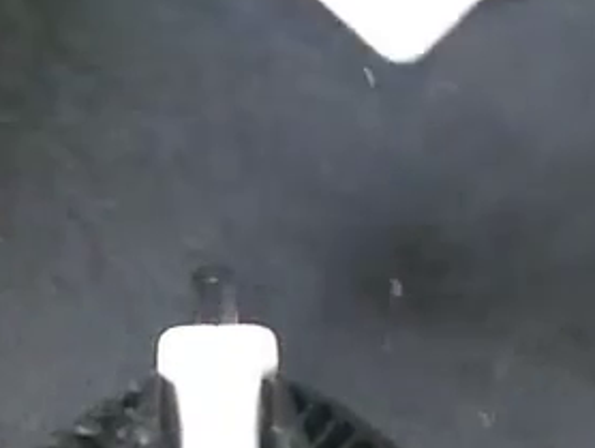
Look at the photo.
Measured in 3D, the distance from the point at <67, 151> to the point at <31, 116> is 0.3 in.
Measured in 3D, the distance from the point at <11, 198> to the point at <255, 91> is 1.8 in.
Measured in 3D, the distance from the point at <572, 151> to the point at <182, 292> is 2.6 in.
